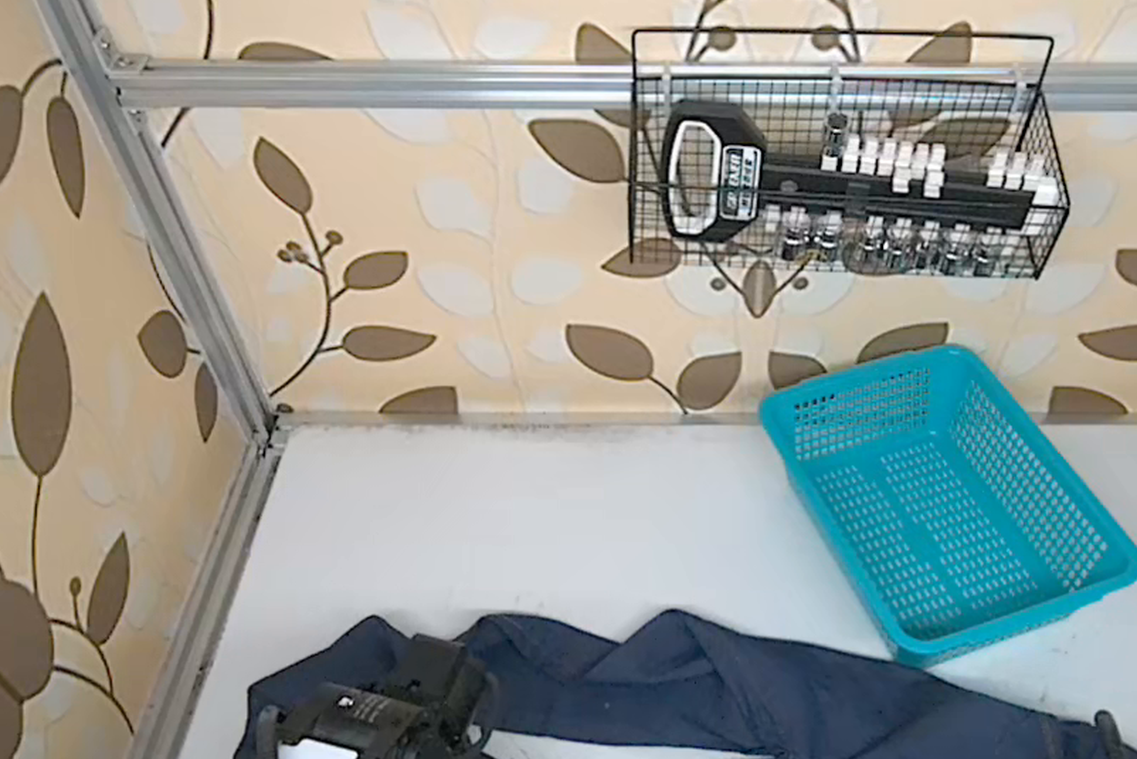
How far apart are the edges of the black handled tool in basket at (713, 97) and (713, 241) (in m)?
0.118
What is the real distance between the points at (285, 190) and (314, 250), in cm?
7.4
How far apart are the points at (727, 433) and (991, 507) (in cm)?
31.3
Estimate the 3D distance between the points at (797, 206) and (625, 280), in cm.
28.9
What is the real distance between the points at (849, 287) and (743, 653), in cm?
41.8
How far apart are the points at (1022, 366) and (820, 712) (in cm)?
51.1
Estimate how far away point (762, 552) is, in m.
1.107
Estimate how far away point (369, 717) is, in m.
0.603
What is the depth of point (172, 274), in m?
1.080
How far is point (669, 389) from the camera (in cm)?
124.1
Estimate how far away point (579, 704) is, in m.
0.989
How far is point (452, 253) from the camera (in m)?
1.089
